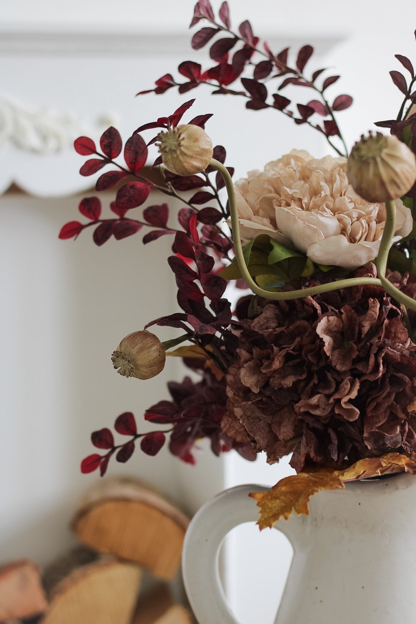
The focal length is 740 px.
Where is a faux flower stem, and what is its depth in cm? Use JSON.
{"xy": [244, 265], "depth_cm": 49.7}
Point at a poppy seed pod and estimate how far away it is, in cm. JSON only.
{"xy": [185, 149], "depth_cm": 48.6}
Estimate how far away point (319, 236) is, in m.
0.557
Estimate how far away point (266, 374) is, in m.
0.573
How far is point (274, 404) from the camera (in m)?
0.584
